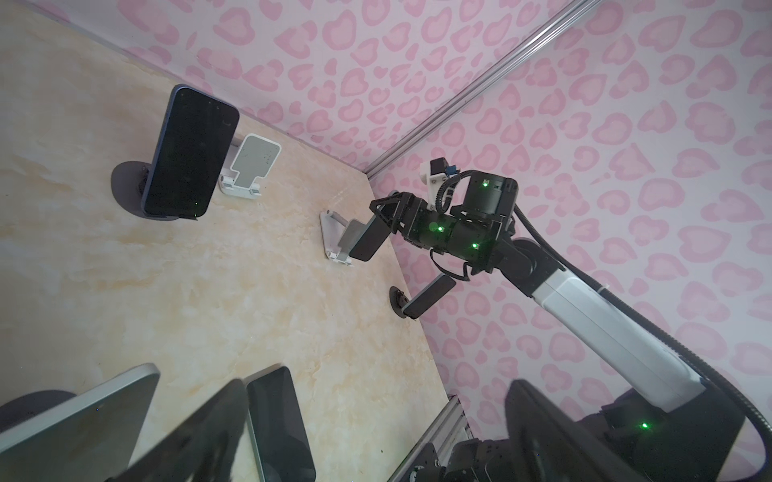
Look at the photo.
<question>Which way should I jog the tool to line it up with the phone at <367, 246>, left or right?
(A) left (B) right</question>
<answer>(A)</answer>
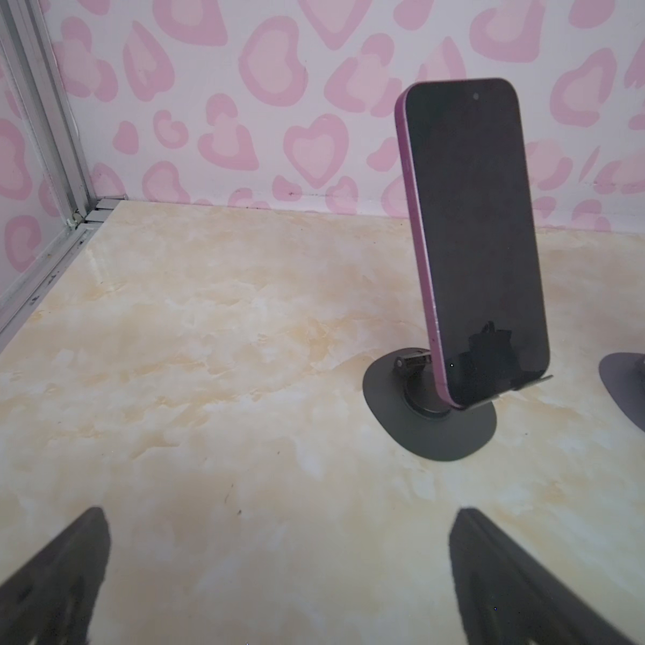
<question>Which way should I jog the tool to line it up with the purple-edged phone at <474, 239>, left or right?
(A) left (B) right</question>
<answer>(B)</answer>
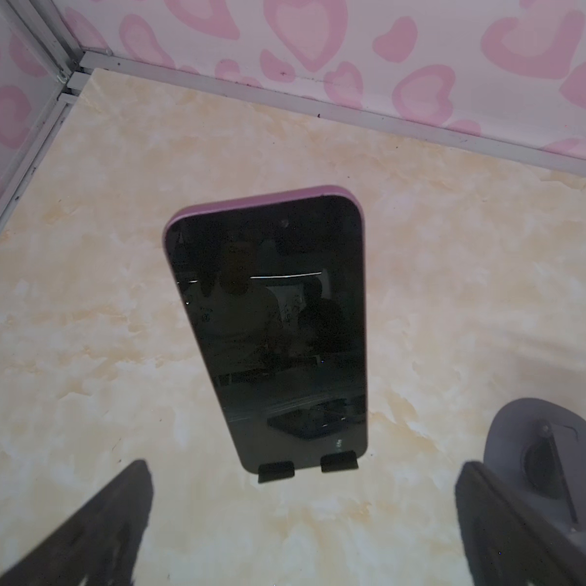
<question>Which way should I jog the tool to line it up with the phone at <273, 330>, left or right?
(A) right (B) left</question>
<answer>(B)</answer>
